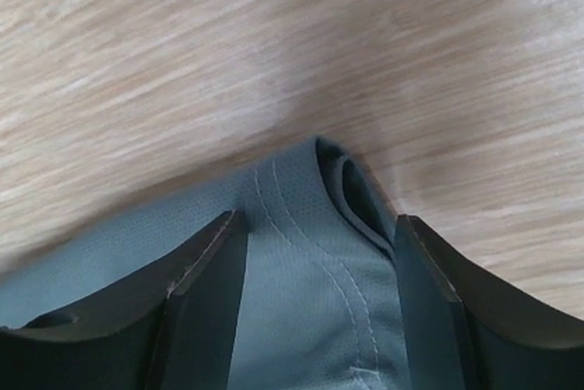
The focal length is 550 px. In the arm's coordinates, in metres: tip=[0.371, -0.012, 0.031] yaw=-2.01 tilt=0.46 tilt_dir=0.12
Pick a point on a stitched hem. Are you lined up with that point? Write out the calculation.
Stitched hem: pixel (344, 285)
Spot straight below the gripper: (320, 219)
Offset right in the image ≈ 0.006 m
Offset up in the image ≈ -0.028 m
Image right, in the arm's axes = (cos(yaw), sin(yaw)) = (cos(-2.01), sin(-2.01)) = (-0.425, -0.905)
Image up, in the arm's axes = (-sin(yaw), cos(yaw)) = (0.905, -0.425)
Move = offset right · image right + offset up · image up = 0.006 · (-0.425, -0.905) + (-0.028) · (0.905, -0.425) = (-0.028, 0.006) m
New position = tip + move = (0.371, -0.012) + (-0.028, 0.006) = (0.343, -0.006) m
Length of the move = √((-0.028)² + 0.006²) = 0.029 m
Lined up (within 0.02 m)? 0.029 ≥ 0.02, so no
